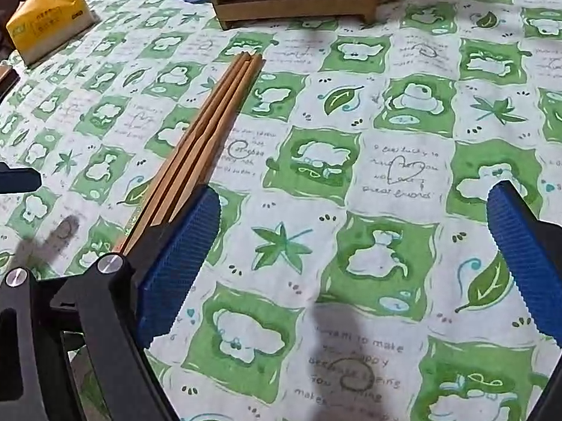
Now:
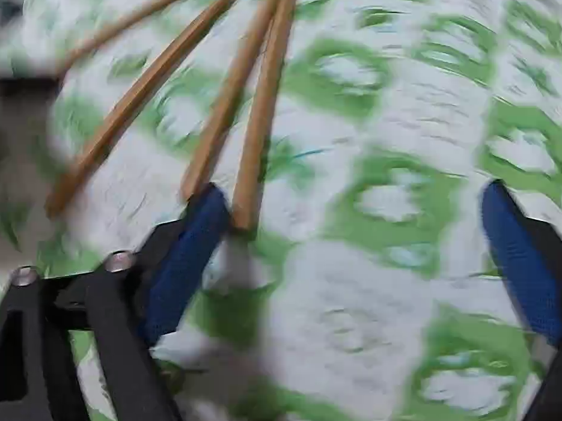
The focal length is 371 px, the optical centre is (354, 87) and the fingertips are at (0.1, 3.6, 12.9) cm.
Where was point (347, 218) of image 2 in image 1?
[340, 281]
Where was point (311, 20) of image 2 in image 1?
[285, 115]
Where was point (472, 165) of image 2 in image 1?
[445, 212]
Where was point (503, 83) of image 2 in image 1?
[465, 127]
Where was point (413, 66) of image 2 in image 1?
[380, 135]
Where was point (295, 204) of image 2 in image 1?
[296, 278]
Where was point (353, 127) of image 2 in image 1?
[334, 203]
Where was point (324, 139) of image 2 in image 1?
[312, 219]
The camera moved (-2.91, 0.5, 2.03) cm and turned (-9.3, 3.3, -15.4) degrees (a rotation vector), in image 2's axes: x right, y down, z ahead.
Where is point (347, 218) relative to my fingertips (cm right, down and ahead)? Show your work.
Same point in image 1: (340, 281)
Lens distortion: too large to triangulate
Depth by eye ~ 12.4 cm
Right of the camera ~ -0.2 cm
Down from the camera ~ 4.6 cm
From the fingertips = (right, down, depth) - fingertips = (-0.2, 4.6, 12.4) - (0.1, 3.6, 12.9) = (-0.3, 1.0, -0.5) cm
Would closing now pinch that exact spot? yes
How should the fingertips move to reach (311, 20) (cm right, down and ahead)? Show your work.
Same point in image 1: (285, 115)
Lens distortion: small
Corrected for the turn = (285, 115) rotated by (9.3, -3.3, 15.4) degrees = (265, 33)
Parallax in x = 265 - 311 = -46 px
Pixels from centre = 265 - 354 = -89 px
Depth = (focal length * move right - pixels from centre * move ahead) / parallax = (371 * (-2.91) - (-89) * 2.03) / (-46) = (-1079.61 - (-180.67)) / (-46) = -898.94 / (-46) = 19.5 cm
Right of the camera = (x - centre x) * depth / focal length = (311 - 354) * 19.5 / 371 = -2.3 cm
Down from the camera = (y - centre y) * depth / focal length = (20 - 87) * 19.5 / 371 = -3.5 cm
From the fingertips = (right, down, depth) - fingertips = (-2.3, -3.5, 19.5) - (0.1, 3.6, 12.9) = (-2.4, -7.1, 6.6) cm
Would closing now pinch that exact spot? no
